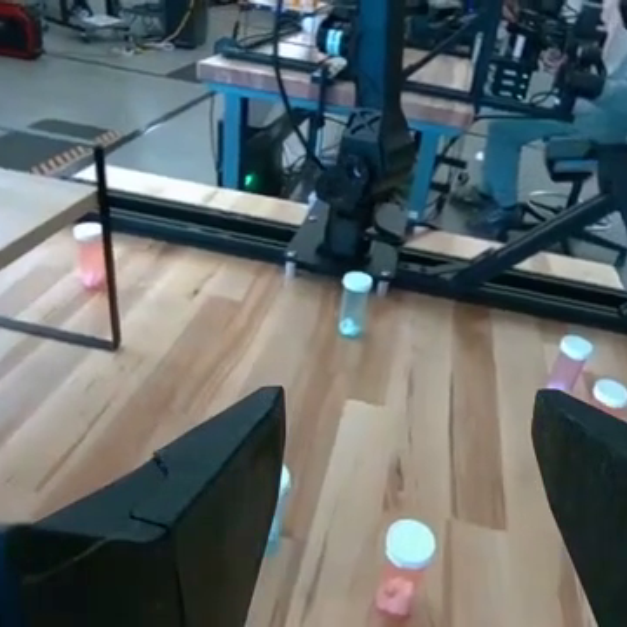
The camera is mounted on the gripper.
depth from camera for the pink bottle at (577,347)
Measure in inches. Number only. 19
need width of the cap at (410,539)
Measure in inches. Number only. 1
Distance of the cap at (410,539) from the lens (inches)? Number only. 12
